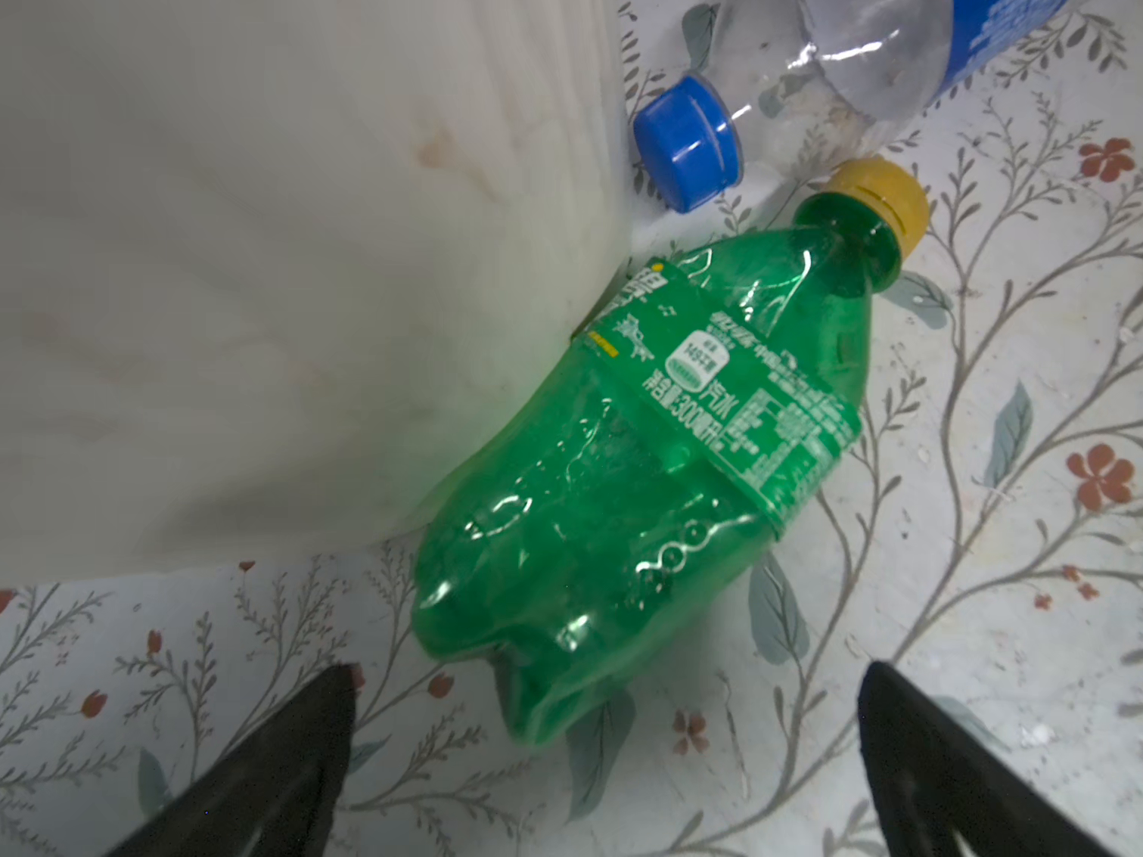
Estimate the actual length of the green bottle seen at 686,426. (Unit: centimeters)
15.1

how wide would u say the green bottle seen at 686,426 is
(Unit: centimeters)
6.3

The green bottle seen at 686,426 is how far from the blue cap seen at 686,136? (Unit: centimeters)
7.3

